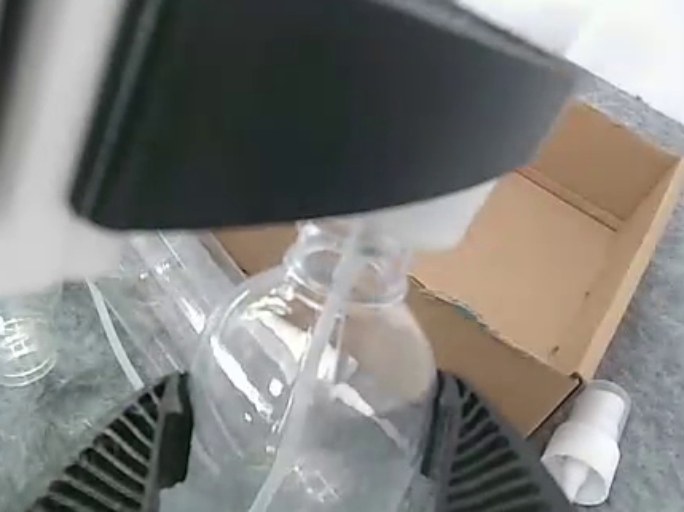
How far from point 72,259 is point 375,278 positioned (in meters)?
0.055

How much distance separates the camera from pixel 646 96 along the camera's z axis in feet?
1.477

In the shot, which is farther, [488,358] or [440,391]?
[488,358]

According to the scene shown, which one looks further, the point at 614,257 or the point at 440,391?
the point at 614,257

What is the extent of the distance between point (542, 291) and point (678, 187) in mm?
69

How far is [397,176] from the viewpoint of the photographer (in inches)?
2.83

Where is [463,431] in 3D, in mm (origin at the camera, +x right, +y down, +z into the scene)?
(19, 27, 113)

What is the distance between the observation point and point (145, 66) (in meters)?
0.050

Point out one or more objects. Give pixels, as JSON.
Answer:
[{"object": "clear bottle", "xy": [302, 456]}]

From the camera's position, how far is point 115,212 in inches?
2.19

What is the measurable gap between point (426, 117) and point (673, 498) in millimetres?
250

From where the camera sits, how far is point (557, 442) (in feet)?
0.845

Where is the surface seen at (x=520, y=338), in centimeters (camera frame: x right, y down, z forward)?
(7.4, 3.4, 30.3)

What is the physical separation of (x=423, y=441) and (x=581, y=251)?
241mm

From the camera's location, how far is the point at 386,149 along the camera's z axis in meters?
0.068

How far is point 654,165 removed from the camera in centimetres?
32.7

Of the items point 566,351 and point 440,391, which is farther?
point 566,351

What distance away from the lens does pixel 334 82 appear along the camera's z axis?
59 millimetres
